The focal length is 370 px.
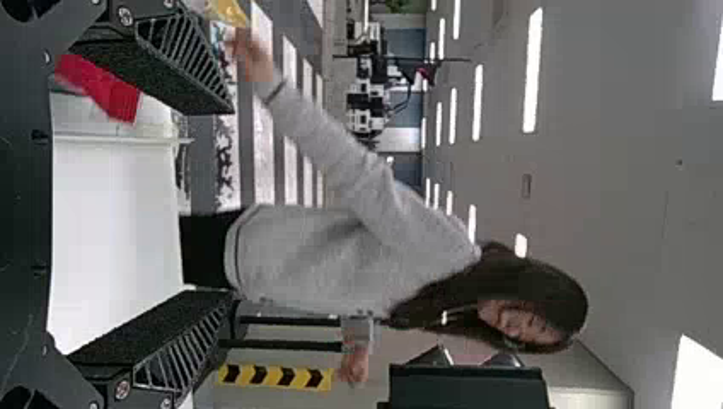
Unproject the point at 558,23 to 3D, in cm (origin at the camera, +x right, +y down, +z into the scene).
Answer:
(183.9, -168.5, 342.8)

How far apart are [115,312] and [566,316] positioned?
2.864ft

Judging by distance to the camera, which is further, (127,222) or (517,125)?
(517,125)

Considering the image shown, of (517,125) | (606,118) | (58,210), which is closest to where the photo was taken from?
(58,210)

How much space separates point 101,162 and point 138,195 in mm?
90

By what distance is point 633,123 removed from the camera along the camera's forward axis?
2.338m

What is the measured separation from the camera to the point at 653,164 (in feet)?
7.042

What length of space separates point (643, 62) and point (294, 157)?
11.291 feet

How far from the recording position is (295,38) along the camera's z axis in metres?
4.360

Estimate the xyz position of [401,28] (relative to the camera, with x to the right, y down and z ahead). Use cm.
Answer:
(113.2, -497.4, 1047.0)

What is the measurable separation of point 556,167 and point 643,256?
1357mm

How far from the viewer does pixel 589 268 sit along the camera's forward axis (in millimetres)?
2803

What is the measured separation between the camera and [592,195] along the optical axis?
9.171 feet

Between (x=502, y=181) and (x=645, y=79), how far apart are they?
2769mm

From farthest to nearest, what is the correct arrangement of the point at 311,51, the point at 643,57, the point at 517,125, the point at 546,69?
1. the point at 311,51
2. the point at 517,125
3. the point at 546,69
4. the point at 643,57

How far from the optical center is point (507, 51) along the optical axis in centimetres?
492.8

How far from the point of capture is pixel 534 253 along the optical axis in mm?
3837

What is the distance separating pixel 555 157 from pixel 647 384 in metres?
1.966

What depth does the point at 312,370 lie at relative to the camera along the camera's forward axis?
2.462 meters

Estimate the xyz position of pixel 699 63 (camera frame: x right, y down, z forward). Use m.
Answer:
(1.706, -0.702, 1.852)

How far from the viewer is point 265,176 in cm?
345.1

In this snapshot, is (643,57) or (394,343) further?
(394,343)

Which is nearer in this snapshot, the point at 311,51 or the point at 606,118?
the point at 606,118
